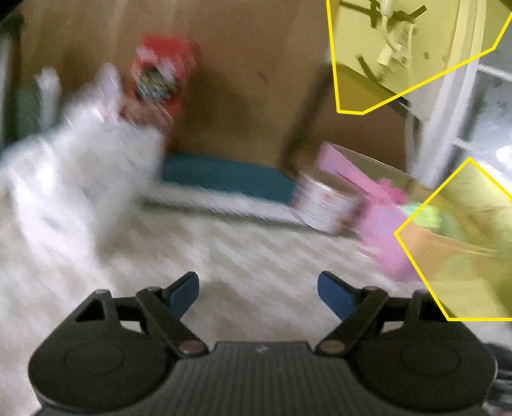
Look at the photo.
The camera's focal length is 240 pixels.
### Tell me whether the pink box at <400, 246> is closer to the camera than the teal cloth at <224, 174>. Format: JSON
{"answer": true}

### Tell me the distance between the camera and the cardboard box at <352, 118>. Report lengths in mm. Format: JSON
{"answer_mm": 462}

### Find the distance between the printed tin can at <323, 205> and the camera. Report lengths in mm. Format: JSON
{"answer_mm": 262}

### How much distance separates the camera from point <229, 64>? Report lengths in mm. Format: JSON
{"answer_mm": 368}

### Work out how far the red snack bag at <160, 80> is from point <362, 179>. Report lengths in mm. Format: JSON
{"answer_mm": 314}

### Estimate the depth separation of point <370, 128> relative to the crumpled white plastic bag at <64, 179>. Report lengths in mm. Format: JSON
{"answer_mm": 374}

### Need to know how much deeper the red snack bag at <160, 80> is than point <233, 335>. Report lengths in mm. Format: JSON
{"answer_mm": 135}

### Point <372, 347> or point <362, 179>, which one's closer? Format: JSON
{"answer": "point <372, 347>"}

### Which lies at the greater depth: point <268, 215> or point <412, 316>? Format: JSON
{"answer": "point <268, 215>"}

